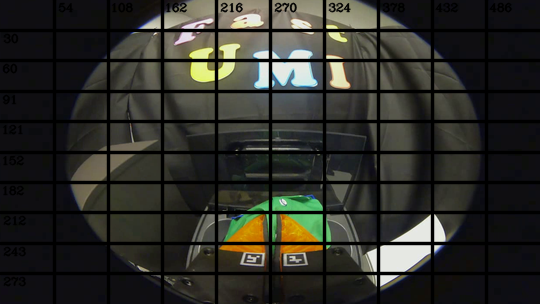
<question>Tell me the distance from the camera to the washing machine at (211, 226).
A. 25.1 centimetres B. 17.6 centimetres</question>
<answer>A. 25.1 centimetres</answer>
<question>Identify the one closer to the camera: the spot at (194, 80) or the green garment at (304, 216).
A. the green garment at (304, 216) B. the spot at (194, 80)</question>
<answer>A. the green garment at (304, 216)</answer>
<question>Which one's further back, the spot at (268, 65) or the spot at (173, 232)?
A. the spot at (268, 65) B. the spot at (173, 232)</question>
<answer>A. the spot at (268, 65)</answer>
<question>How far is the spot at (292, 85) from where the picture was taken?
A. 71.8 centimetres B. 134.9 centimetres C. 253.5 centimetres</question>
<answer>A. 71.8 centimetres</answer>
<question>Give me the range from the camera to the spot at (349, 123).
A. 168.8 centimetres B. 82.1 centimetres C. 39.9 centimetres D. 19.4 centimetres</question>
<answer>B. 82.1 centimetres</answer>
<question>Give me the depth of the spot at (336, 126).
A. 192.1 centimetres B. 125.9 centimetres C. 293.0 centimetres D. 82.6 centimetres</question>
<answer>D. 82.6 centimetres</answer>
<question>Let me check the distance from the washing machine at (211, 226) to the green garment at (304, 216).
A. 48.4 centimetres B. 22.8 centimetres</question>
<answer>B. 22.8 centimetres</answer>
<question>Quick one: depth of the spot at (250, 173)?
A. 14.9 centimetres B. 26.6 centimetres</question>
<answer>B. 26.6 centimetres</answer>
